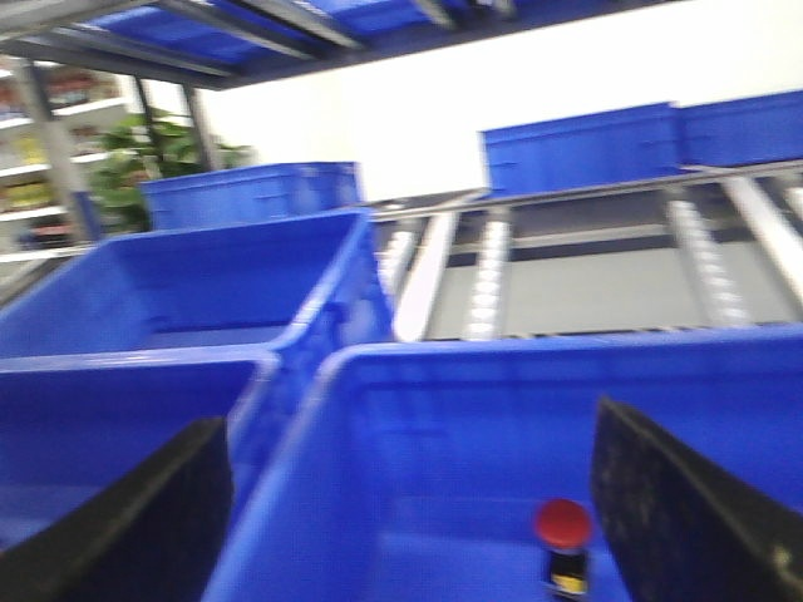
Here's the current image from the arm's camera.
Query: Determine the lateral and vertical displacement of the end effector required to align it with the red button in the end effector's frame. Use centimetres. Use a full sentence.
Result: Move 10.7cm to the right and 23.1cm down to align with the red button.
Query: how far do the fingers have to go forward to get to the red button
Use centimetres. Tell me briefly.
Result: 24.6cm in the pointing direction.
